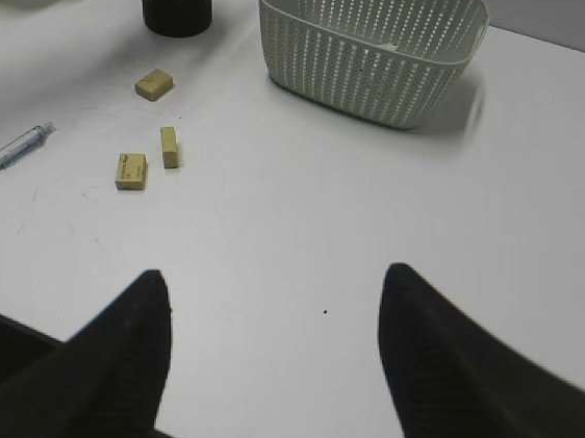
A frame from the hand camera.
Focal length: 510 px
Input: Quick check: how far is the erasers at [154, 84] from the pen holder at [175, 0]?
A. 10.9 centimeters B. 17.9 centimeters
Output: A. 10.9 centimeters
Input: At what distance from the camera does the basket at [375, 31] appear?
A. 117.6 centimeters B. 57.3 centimeters
Output: B. 57.3 centimeters
Input: What's the camera depth reading for the pen holder at [175, 0]?
A. 35.8 centimeters B. 52.9 centimeters
Output: B. 52.9 centimeters
Input: Which sits in front relative to the camera, the spot at [584, 50] or the erasers at [154, 84]?
A. the erasers at [154, 84] B. the spot at [584, 50]
Output: A. the erasers at [154, 84]
Input: What's the 3D distance the spot at [584, 50] to the basket at [375, 31]?
A. 69.8 centimeters B. 16.6 centimeters C. 43.2 centimeters D. 26.7 centimeters
Output: D. 26.7 centimeters
Input: How far back from the lens is the spot at [158, 387]?
A. 7.1 centimeters B. 11.0 centimeters C. 4.7 centimeters D. 3.0 centimeters
Output: B. 11.0 centimeters
